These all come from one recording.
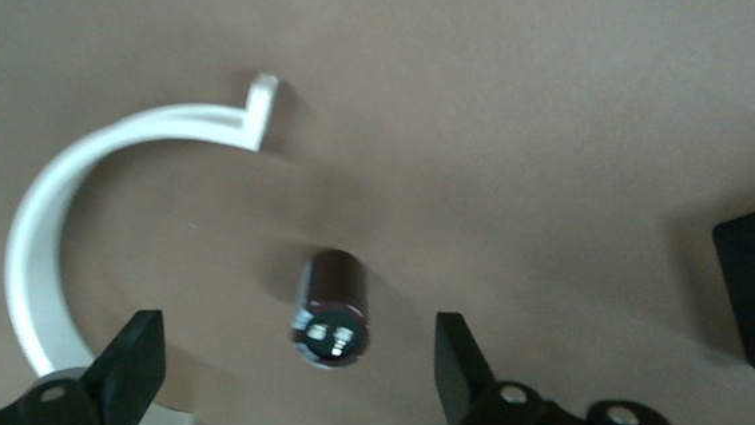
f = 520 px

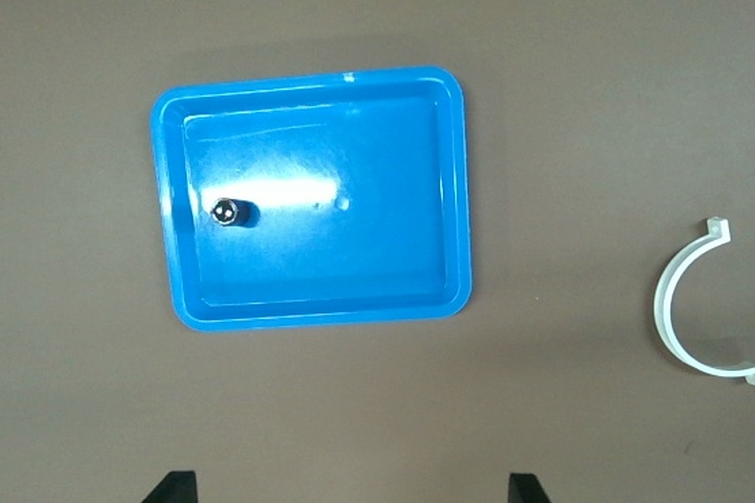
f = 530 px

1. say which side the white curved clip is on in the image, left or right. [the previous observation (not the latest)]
left
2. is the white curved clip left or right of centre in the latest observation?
right
